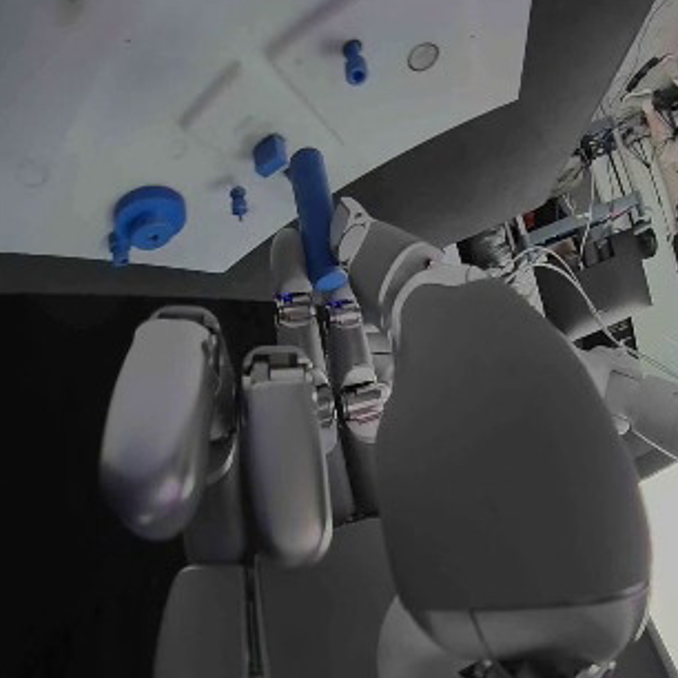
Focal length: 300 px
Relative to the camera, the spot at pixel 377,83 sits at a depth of 7.1 inches.
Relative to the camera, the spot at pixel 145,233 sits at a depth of 8.6 inches.
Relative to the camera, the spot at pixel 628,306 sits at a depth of 37.9 inches.
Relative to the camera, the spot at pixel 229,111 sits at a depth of 6.7 inches.
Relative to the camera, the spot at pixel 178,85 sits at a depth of 5.6 inches.
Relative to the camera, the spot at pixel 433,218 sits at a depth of 18.8 inches.
